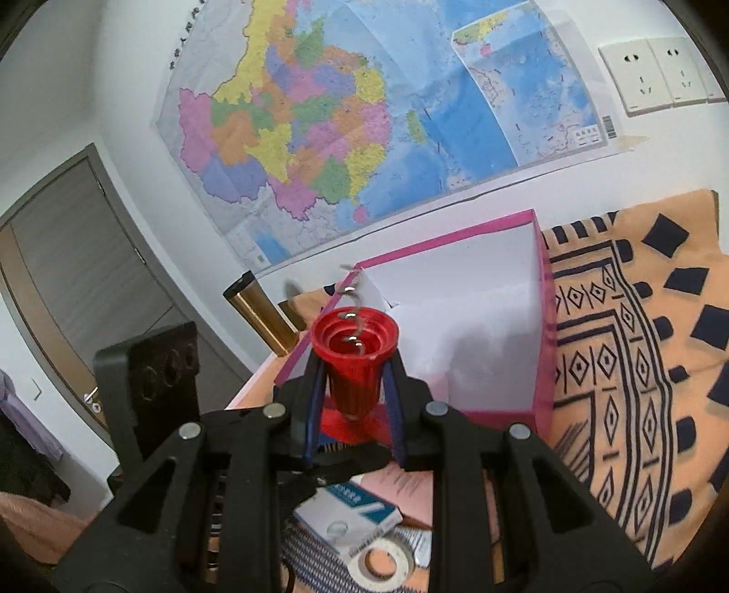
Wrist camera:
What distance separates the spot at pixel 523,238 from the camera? 0.292 meters
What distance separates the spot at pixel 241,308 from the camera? 0.573 meters
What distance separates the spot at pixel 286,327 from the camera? 0.628 meters
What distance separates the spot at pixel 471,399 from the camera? 0.261 meters
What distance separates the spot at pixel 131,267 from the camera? 1.145 meters
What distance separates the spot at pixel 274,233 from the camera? 0.648 meters
